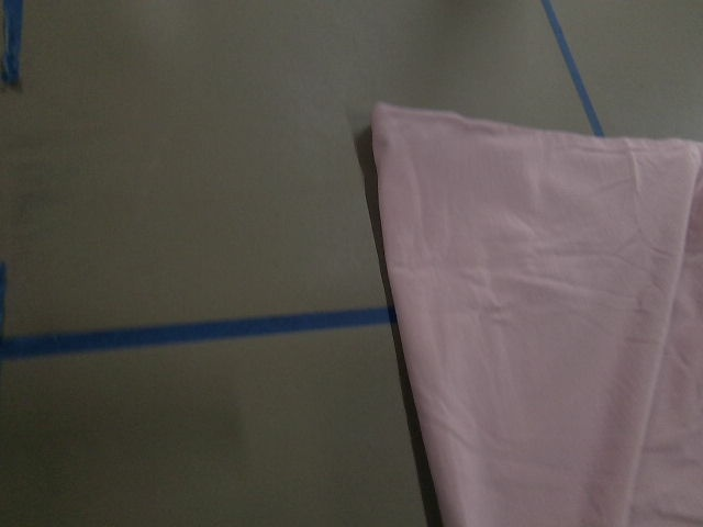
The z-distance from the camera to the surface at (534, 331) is thirty-one centimetres.
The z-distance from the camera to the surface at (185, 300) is twenty-five centimetres.
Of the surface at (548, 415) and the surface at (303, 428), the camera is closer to the surface at (303, 428).
